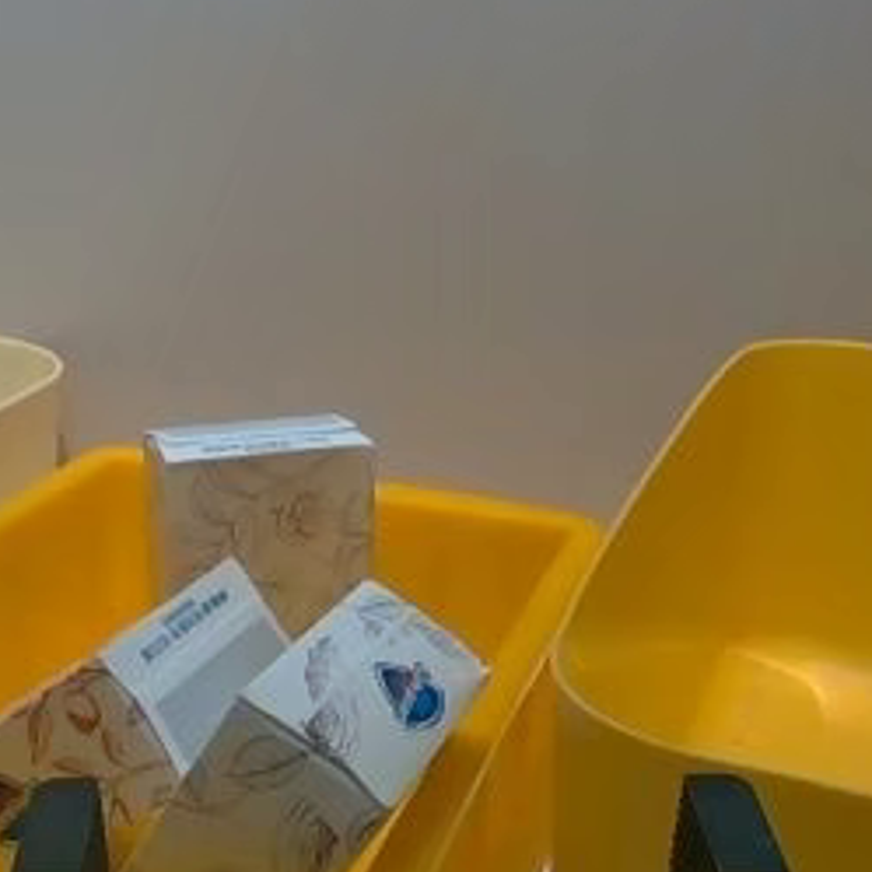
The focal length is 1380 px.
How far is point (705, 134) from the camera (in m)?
0.448
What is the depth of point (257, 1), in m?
0.488
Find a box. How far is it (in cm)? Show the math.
Position in the image: (330, 737)
Endpoints: (221, 721), (373, 834)
Apparent span = √((373 - 221)² + (834 - 721)²) = 189 px
Physical span ≈ 3.4 cm
Depth = focal length · physical span / apparent span = 1380 · 3.4 / 189 = 24.8 cm
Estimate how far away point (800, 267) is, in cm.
45.1
